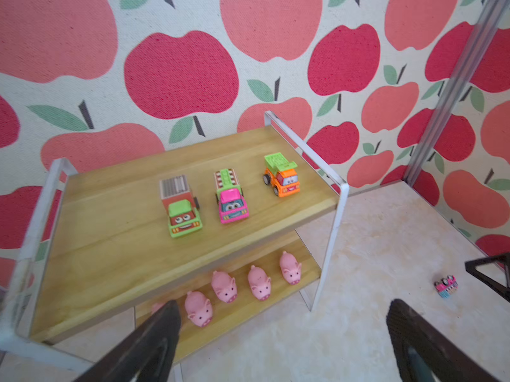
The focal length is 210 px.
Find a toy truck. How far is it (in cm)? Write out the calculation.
Pixel: (230, 201)
Opposite edges: (224, 169), (235, 220)
Span in the image = √((235 - 224)² + (220 - 169)²) = 52 px
Real span ≈ 5.5 cm
Distance from the camera = focal length · real span / span in the image = 210 · 5.5 / 52 = 22.2 cm
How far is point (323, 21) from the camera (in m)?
0.416
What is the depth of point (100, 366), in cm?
6.0
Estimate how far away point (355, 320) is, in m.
0.473
